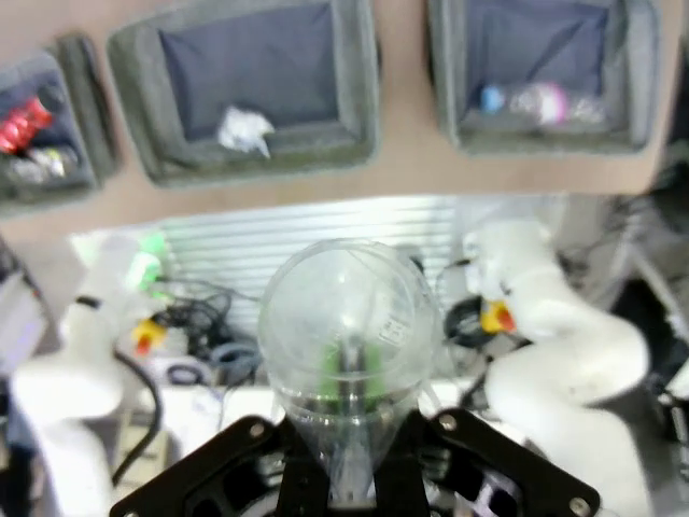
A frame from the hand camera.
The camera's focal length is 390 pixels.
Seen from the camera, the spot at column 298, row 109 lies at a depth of 45.9 cm.
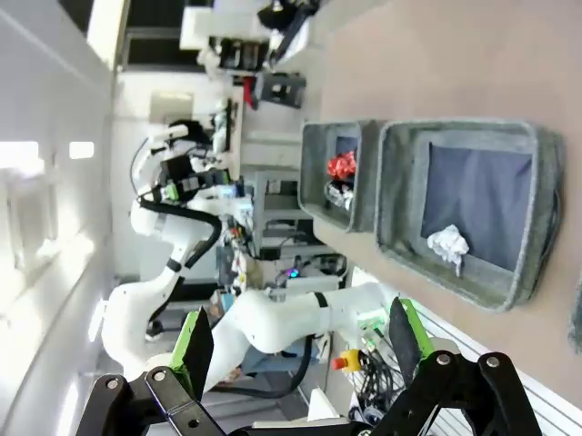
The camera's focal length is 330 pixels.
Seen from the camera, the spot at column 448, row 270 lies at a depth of 47.1 cm.
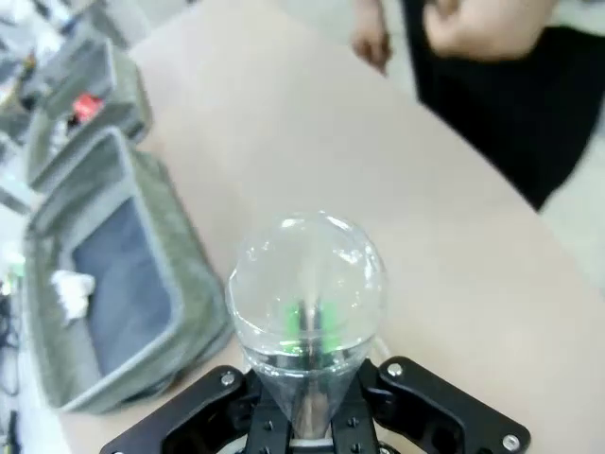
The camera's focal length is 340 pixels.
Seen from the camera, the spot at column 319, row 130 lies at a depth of 36.8 cm.
